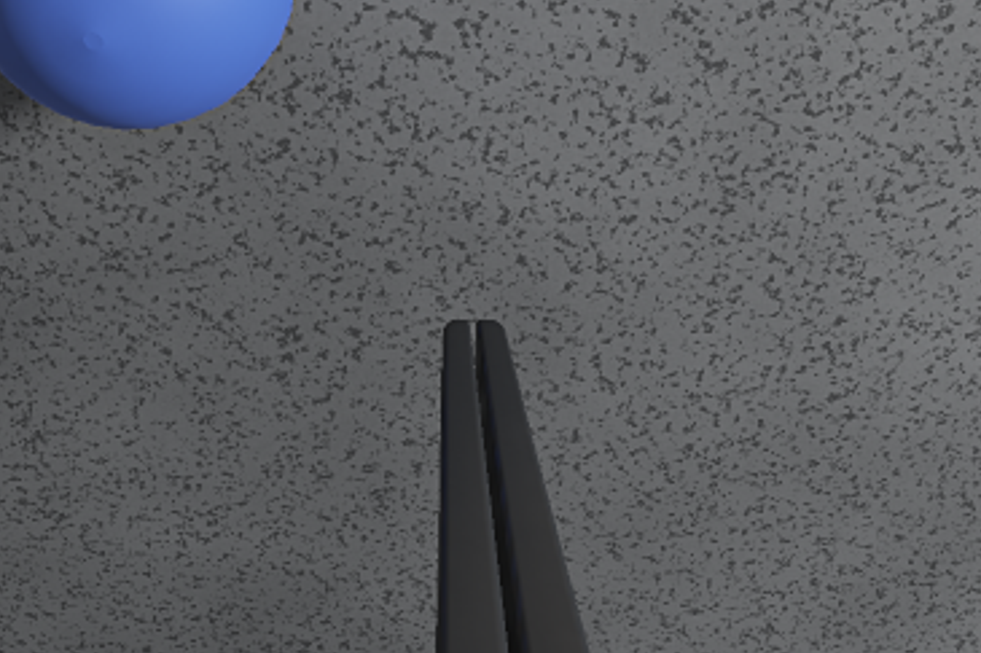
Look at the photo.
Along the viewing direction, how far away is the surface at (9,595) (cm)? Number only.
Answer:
25.5
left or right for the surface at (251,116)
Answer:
left
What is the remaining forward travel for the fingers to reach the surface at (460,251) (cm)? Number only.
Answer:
5.6
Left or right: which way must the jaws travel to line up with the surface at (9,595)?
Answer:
left
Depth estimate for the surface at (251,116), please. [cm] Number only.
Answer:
18.5
